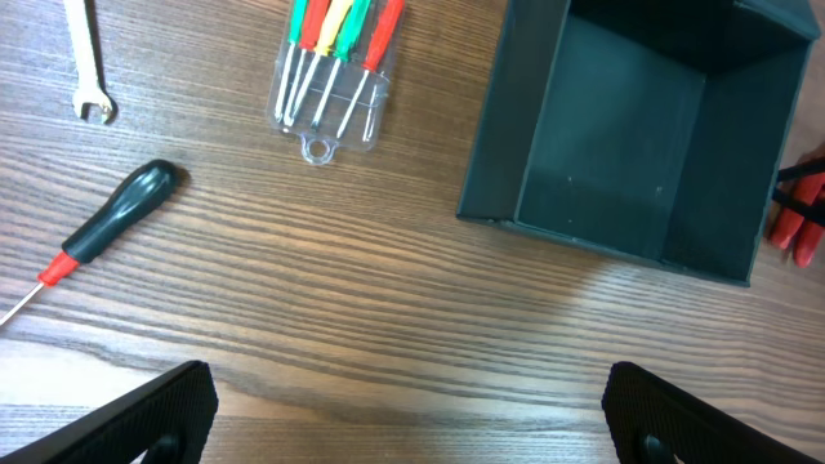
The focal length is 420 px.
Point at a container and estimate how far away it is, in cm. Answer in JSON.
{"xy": [637, 114], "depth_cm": 34.8}
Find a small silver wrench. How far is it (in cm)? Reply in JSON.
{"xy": [90, 96], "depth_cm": 24.3}
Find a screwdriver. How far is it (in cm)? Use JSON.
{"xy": [145, 191], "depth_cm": 24.2}
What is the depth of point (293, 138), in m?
0.279
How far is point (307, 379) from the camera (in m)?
0.296
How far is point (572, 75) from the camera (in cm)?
32.8
